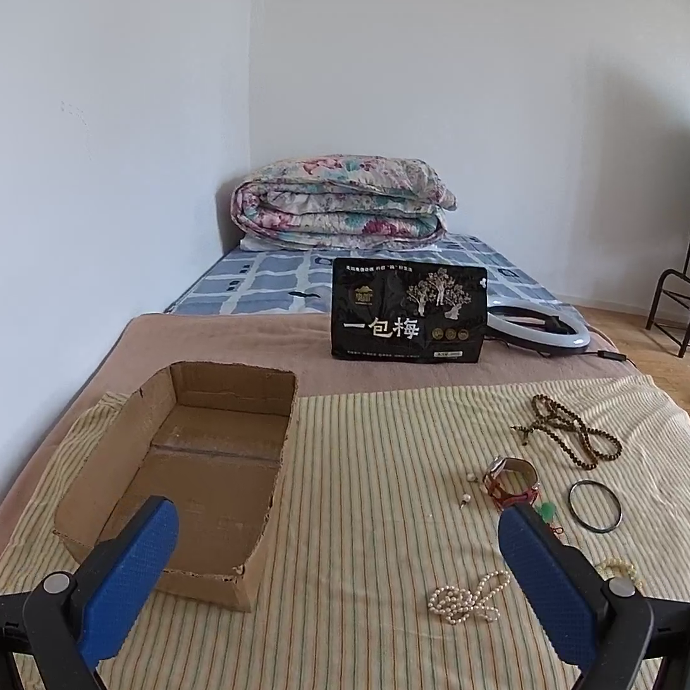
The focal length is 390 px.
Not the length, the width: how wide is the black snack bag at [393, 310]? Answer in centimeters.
The estimated width of the black snack bag at [393, 310] is 14.7 cm.
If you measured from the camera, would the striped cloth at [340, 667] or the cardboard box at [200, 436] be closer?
In the comparison between the striped cloth at [340, 667] and the cardboard box at [200, 436], the closer to the camera is the striped cloth.
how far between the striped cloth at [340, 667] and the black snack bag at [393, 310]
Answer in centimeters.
In the real scene, the striped cloth at [340, 667] and the black snack bag at [393, 310] are separated by 46.5 cm, point to point.
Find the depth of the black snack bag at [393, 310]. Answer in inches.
The estimated depth of the black snack bag at [393, 310] from the camera is 22.0 in.
